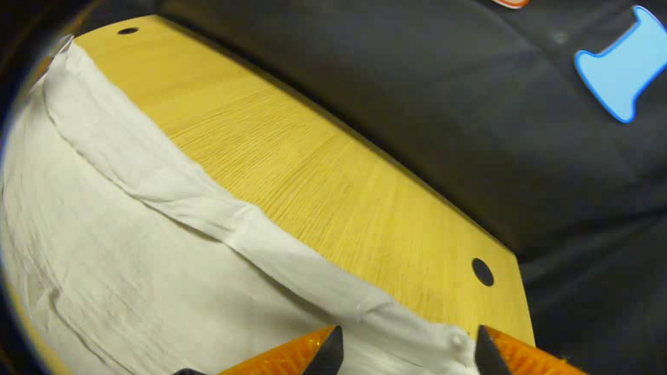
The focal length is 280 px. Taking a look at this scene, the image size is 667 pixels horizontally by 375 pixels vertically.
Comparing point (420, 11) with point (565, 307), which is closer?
point (420, 11)

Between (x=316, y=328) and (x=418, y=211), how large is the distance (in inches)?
10.13

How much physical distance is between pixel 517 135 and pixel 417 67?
17.7 centimetres

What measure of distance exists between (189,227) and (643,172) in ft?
2.270

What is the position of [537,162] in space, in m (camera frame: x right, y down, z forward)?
(0.301, -0.054, 0.330)

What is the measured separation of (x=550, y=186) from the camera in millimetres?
347

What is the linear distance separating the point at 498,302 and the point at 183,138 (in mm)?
472

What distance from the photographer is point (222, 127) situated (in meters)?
0.282

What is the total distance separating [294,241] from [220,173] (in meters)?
0.099

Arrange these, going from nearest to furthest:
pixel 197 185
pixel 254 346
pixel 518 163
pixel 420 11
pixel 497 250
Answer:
pixel 254 346 < pixel 197 185 < pixel 420 11 < pixel 518 163 < pixel 497 250

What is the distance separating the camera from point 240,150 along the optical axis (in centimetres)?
27.3

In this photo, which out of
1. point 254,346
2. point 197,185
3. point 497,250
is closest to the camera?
point 254,346

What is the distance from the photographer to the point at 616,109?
238mm

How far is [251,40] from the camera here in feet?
1.196

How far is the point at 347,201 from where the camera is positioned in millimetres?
307

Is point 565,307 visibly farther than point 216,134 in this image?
Yes

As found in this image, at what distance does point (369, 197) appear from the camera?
337 mm

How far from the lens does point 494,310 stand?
29.7cm

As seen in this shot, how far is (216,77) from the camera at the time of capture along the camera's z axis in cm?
34.3

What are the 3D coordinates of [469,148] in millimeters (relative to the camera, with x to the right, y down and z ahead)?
(192, -69, 359)

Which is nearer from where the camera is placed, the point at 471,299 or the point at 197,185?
the point at 197,185

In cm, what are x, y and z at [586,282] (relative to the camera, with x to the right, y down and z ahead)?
(65.9, 27.8, 45.5)

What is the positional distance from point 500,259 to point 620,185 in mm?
306
